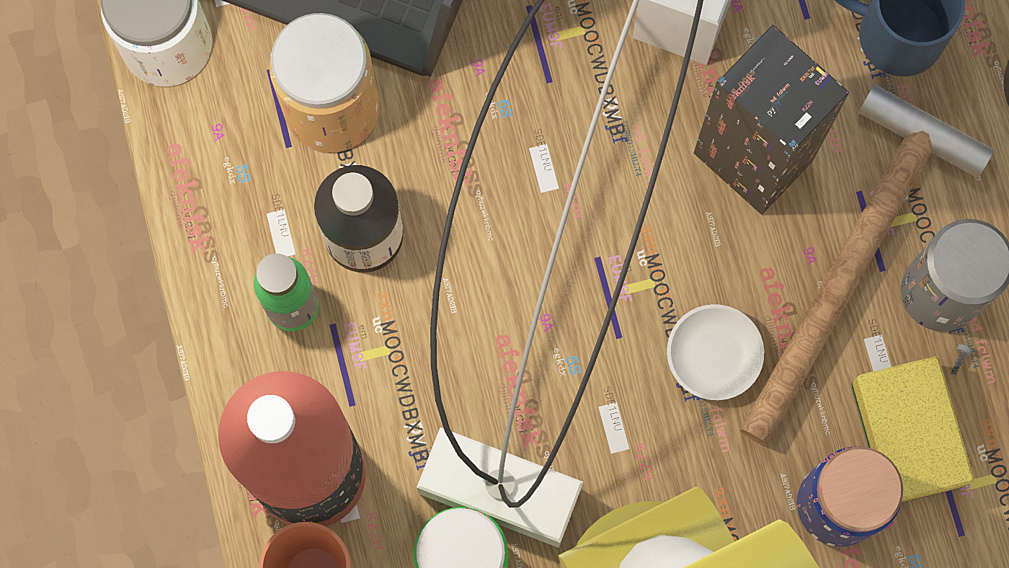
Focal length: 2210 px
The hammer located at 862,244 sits 1.77 m from the camera.
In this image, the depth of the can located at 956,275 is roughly 1.66 m.
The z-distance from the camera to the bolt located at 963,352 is 1.77 m.
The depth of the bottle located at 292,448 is 1.48 m.
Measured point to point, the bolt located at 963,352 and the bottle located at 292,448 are 0.59 m apart.
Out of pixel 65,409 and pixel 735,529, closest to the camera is pixel 735,529.
